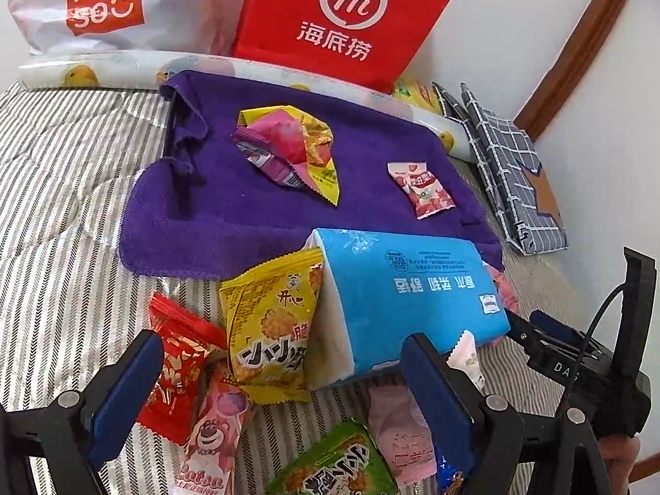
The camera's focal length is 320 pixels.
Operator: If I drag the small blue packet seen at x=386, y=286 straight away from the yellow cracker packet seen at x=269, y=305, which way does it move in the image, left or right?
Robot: right
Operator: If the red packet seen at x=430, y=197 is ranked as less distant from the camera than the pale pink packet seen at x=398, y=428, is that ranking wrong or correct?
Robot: wrong
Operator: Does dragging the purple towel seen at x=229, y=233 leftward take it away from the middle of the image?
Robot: yes
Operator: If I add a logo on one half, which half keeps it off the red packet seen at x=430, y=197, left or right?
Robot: left
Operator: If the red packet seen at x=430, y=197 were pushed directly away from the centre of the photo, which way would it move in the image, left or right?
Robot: right
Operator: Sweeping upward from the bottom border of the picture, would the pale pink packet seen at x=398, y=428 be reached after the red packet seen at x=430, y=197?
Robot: no
